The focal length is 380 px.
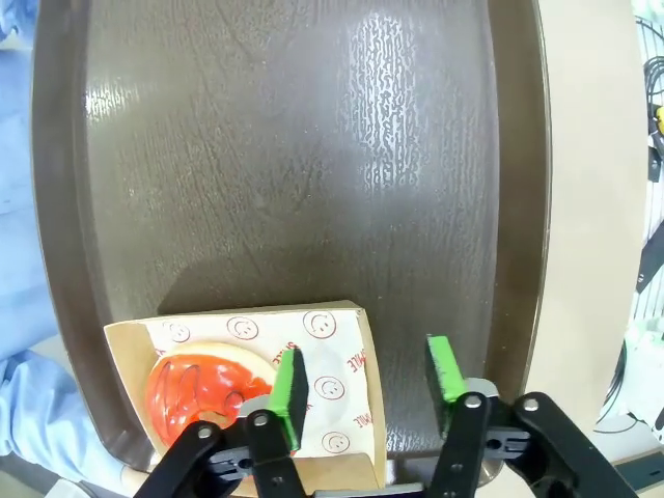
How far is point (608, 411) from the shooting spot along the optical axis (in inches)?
23.26

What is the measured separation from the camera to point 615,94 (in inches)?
13.47

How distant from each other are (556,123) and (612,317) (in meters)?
0.278

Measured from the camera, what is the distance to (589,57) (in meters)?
0.335

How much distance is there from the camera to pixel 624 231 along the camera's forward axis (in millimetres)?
384

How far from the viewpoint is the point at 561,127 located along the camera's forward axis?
1.188 ft

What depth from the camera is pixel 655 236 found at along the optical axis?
51.1 centimetres

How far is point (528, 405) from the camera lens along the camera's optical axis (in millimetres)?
92

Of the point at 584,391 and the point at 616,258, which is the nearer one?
the point at 616,258

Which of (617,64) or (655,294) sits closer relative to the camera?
(617,64)

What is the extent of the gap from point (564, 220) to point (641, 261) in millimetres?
321

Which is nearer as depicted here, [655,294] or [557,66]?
[557,66]

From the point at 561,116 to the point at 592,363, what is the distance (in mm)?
344

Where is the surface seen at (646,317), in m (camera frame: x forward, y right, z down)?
(0.551, 0.630, 0.128)

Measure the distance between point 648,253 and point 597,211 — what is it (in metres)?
0.292

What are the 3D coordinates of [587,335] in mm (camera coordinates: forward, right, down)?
(423, 352, 112)

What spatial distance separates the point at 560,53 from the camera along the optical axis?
0.339m
